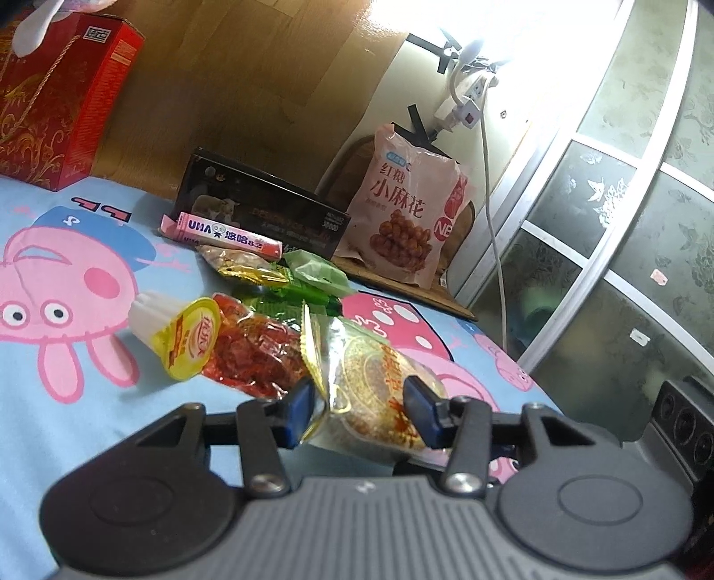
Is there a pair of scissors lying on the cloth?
No, there are no scissors on the cloth.

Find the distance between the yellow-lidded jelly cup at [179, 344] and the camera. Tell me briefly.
Roughly 5.7 in.

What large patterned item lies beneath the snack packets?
A light blue cloth with pink cartoon characters lies under the snack packets.

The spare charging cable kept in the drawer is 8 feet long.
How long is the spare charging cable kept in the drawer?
8 feet

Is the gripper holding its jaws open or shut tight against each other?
The gripper is open, with a gap between its two jaws.

